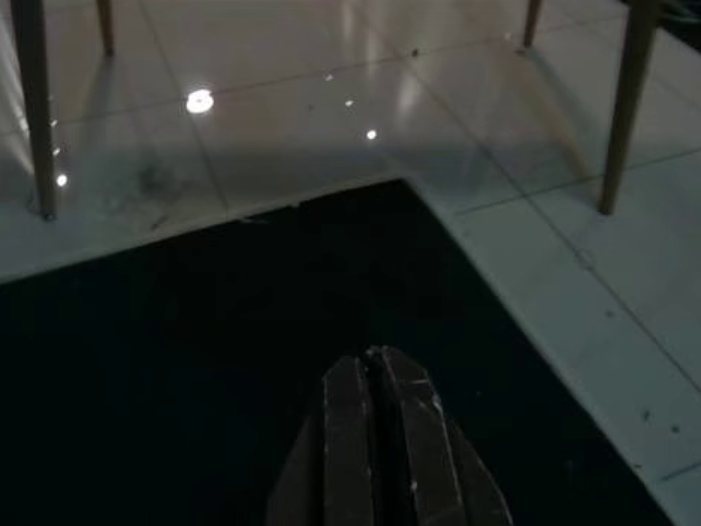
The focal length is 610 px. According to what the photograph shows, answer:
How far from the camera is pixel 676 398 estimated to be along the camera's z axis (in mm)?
967

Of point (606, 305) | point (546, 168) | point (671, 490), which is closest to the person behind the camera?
point (671, 490)

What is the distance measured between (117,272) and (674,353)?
0.920 metres

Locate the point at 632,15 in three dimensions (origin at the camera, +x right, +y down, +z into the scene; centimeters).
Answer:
(44.0, -38.5, 102.1)

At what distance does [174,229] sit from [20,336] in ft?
1.027

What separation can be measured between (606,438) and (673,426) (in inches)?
4.36

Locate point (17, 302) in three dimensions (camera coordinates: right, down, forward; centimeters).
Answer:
(-53.5, 6.3, 99.0)

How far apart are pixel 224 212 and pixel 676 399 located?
0.810 m

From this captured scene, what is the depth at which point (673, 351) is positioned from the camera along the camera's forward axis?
1.023 meters

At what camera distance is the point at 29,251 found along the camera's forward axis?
106.5 cm

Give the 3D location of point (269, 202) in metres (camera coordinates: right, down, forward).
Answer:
(-0.152, -0.114, 1.185)

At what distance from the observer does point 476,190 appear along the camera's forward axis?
1.252 meters

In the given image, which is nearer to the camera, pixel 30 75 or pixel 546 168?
pixel 30 75

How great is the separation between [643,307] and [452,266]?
32.6cm

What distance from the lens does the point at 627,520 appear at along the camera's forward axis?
0.833m

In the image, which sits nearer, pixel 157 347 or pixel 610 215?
pixel 157 347

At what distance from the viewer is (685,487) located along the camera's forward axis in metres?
0.873

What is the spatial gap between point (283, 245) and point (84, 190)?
1.328 ft

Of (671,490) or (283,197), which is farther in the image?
(283,197)

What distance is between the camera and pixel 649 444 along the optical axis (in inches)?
35.90

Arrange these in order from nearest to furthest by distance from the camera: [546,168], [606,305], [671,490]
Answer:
[671,490] → [606,305] → [546,168]

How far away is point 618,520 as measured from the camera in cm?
83.1

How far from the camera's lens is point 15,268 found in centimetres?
103.9
